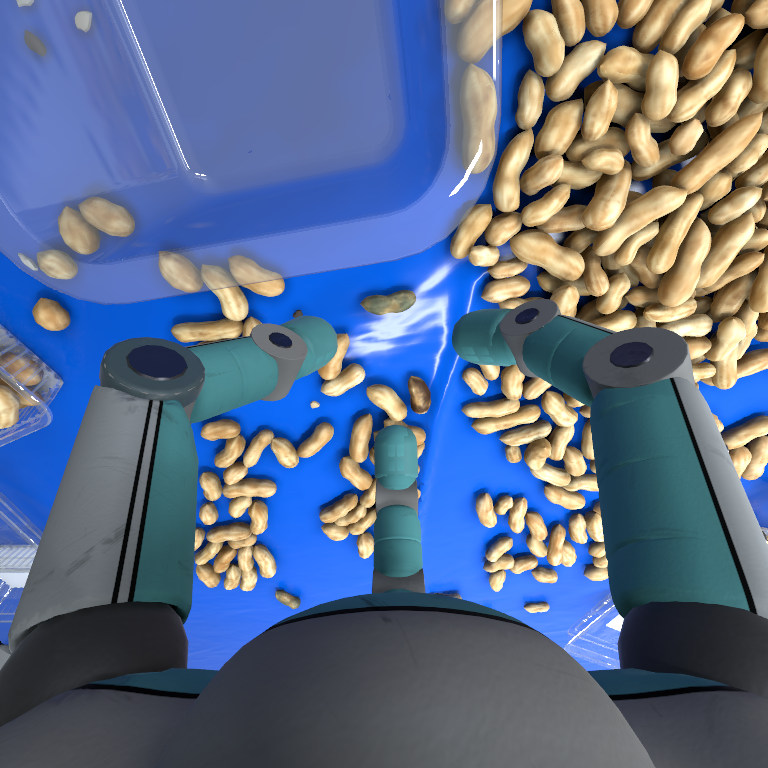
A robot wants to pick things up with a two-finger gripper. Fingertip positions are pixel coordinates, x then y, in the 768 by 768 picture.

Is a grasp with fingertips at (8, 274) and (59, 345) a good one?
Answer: No

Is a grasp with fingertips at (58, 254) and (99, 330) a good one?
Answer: No

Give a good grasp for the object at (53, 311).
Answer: [[16, 299], [100, 319]]

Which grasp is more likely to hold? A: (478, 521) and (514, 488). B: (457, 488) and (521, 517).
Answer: A

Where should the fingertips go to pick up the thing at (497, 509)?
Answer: [[467, 526], [516, 478]]

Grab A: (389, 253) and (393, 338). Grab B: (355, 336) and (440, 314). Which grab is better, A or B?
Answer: A

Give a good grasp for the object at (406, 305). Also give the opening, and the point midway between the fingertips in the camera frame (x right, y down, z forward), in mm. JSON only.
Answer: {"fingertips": [[383, 275], [392, 323]], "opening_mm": 36, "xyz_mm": [3, -58, 256]}

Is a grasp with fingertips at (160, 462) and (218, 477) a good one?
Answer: No

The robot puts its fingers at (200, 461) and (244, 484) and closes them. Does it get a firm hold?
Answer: No

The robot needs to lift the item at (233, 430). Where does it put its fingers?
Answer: [[259, 421], [300, 464]]

